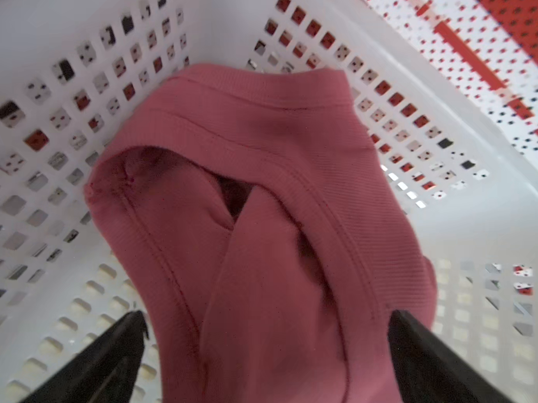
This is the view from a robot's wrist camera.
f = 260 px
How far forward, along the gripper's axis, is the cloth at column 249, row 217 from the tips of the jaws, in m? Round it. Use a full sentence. The axial distance from the jaws to the cloth at column 249, row 217 is 0.04 meters.
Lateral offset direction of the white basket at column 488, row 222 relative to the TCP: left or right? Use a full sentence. The lateral correction needed for the white basket at column 488, row 222 is to the right.
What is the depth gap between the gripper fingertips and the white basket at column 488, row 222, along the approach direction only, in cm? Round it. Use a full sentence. The gripper's remaining advance to be level with the white basket at column 488, row 222 is 8 centimeters.
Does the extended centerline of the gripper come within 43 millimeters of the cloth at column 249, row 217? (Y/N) Y
